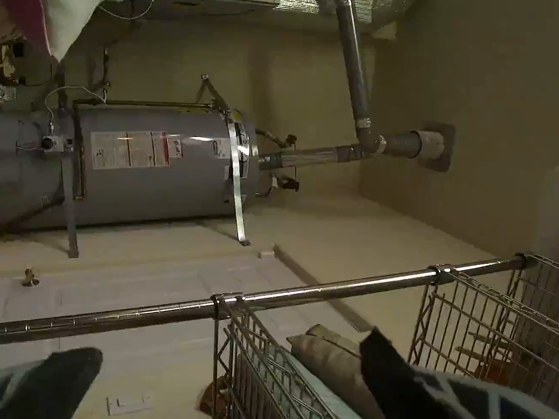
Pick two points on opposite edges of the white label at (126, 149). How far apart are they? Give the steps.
Real span ≈ 37.4 cm
Endpoints: (91, 151), (168, 148)
Apparent span = √((168 − 91)² + (151 − 148)²) = 77 px
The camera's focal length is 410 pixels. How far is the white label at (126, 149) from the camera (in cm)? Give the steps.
Depth = focal length × real span / apparent span = 410 × 37.4 / 77 = 199.1 cm
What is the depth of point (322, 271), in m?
1.849
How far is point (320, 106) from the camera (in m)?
2.835
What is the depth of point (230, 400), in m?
0.604
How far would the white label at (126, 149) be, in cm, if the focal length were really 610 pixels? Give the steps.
Depth = focal length × real span / apparent span = 610 × 37.4 / 77 = 296.3 cm
